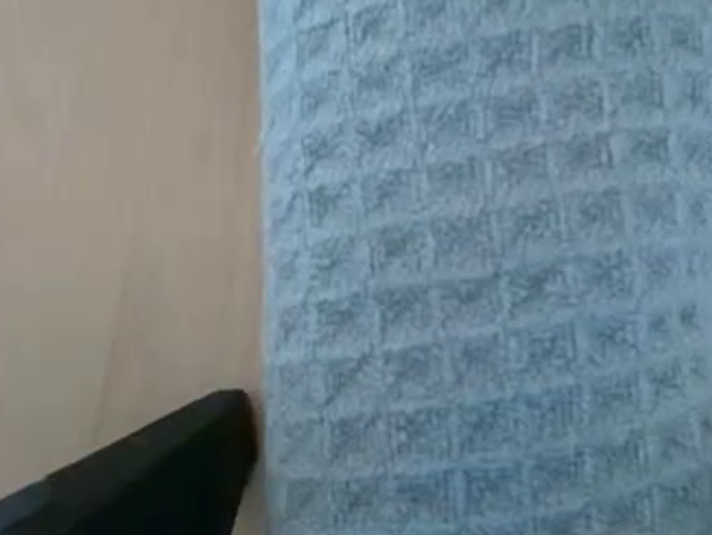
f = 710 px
<question>In this wrist-cam shot, should you move up or down to point straight at the grey-beige towel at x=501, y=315? Tell me briefly.</question>
<answer>Shift up.</answer>
